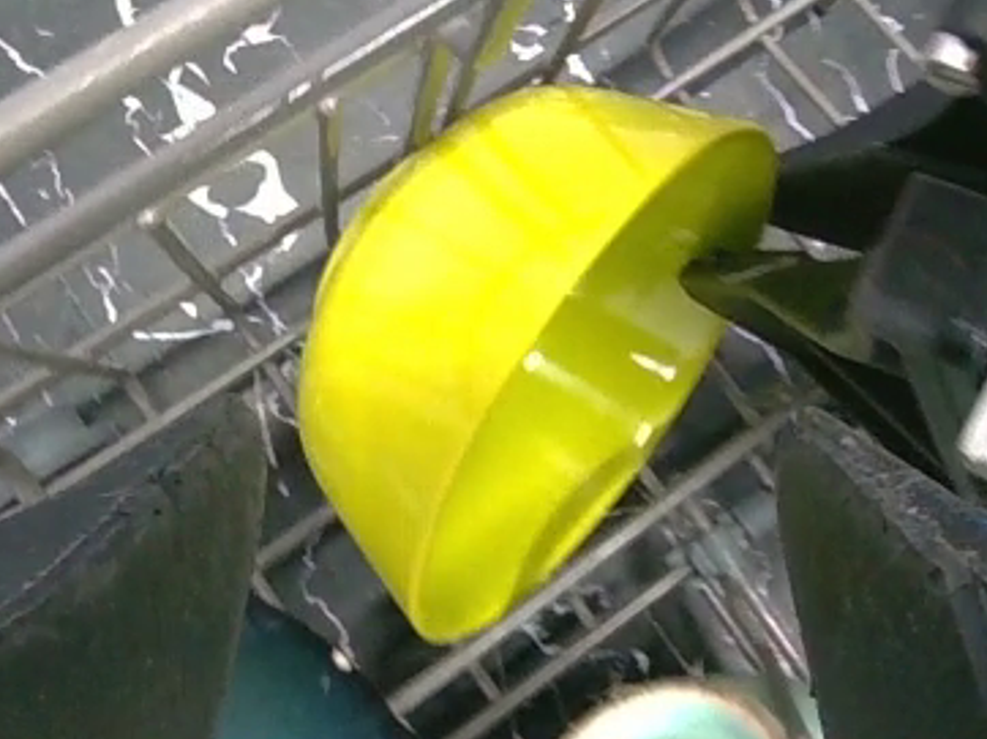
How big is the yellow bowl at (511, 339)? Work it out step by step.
True span ≈ 9.7 cm
Edges: (362, 551), (654, 103)
Apparent span = √((654 - 362)² + (551 - 103)²) = 535 px
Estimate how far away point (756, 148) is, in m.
0.230
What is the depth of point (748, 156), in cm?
23.1
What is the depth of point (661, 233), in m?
0.238
